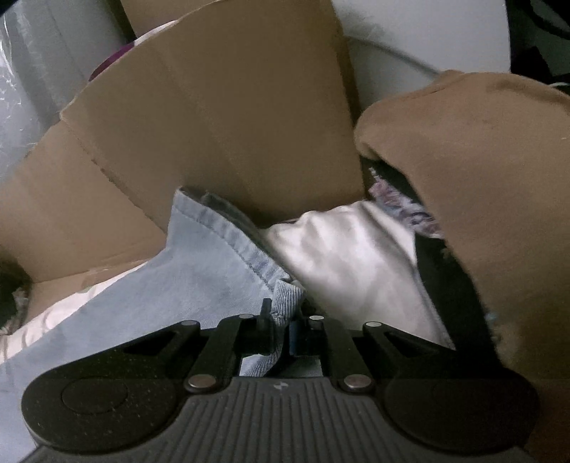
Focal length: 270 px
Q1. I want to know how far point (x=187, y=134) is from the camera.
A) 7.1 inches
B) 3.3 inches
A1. A

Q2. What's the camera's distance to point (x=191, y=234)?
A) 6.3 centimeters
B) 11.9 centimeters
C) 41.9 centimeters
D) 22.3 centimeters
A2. D

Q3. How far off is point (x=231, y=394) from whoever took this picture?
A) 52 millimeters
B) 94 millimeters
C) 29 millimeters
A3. A

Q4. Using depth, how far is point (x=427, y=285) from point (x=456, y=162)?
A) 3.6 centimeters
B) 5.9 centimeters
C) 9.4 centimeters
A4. C

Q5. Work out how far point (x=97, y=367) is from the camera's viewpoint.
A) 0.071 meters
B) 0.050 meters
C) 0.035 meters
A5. B

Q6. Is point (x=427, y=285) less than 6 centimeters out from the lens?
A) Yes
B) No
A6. B

